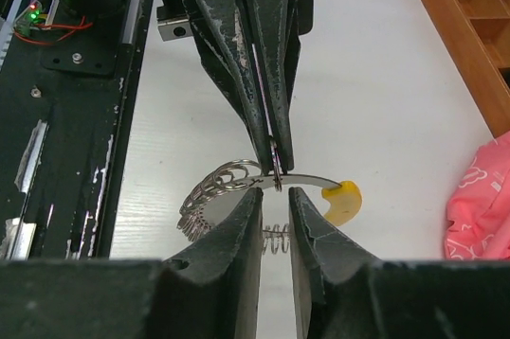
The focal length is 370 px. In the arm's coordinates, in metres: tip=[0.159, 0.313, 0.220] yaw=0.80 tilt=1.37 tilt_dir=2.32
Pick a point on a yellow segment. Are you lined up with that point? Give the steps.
Yellow segment: pixel (344, 198)
Where the gripper would land if lowered vertically: (218, 274)
Offset right in the picture ≈ 0.038 m
Offset up in the picture ≈ 0.007 m
Picture right, in the arm's axes = (cos(yaw), sin(yaw)) = (cos(0.80), sin(0.80)) = (0.697, 0.717)
Picture up, in the arm's axes = (-sin(yaw), cos(yaw)) = (-0.717, 0.697)
Move = offset right · picture right + offset up · picture up = 0.038 · (0.697, 0.717) + 0.007 · (-0.717, 0.697) = (0.021, 0.032) m
Goal = tip + move = (0.159, 0.313) + (0.021, 0.032) = (0.180, 0.345) m
Distance to move = √(0.021² + 0.032²) = 0.038 m
Lined up (within 0.02 m)? 0.038 ≥ 0.02, so no
